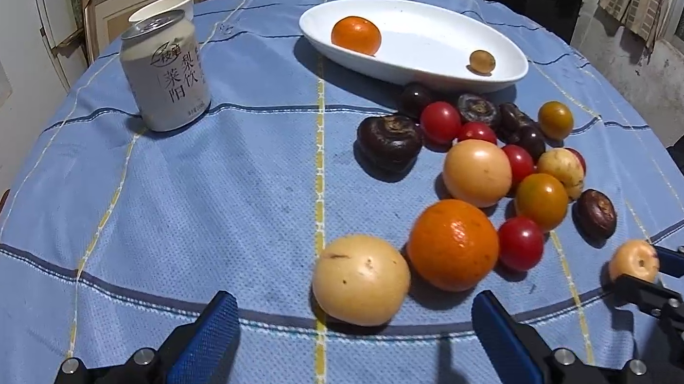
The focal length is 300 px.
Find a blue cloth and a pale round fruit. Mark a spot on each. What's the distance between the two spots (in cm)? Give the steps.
Blue cloth: pixel (121, 229), depth ≈ 15.1 cm
Pale round fruit: pixel (362, 275), depth ≈ 11.7 cm
Offset across the image ≈ 15.5 cm
Depth offset = 15.1 - 11.7 = 3.4 cm
Total distance = √(offset across the image² + depth offset²) = √(15.5² + 3.4²) = 15.9 cm
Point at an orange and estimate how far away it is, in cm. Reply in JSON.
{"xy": [454, 242], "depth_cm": 12.3}
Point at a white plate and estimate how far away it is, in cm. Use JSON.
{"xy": [427, 45], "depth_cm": 31.1}
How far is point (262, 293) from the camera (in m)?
0.139
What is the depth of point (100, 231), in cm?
14.8
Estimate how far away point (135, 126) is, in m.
0.201
